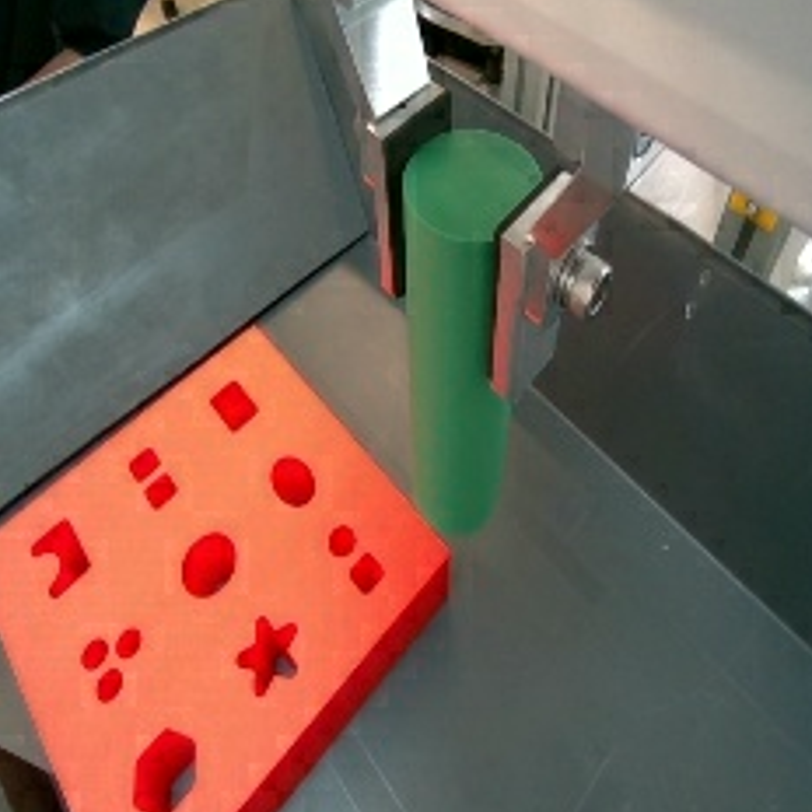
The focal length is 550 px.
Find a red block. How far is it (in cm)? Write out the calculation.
Position in the image: (180, 666)
Opposite edges: (70, 473), (314, 758)
Apparent span = √((314 − 70)² + (758 − 473)²) = 375 px
True span ≈ 23.0 cm
Depth = focal length × true span ÷ apparent span = 550 × 23.0 ÷ 375 = 33.7 cm
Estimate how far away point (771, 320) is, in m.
0.326
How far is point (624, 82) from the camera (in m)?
0.072
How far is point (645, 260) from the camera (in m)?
0.371
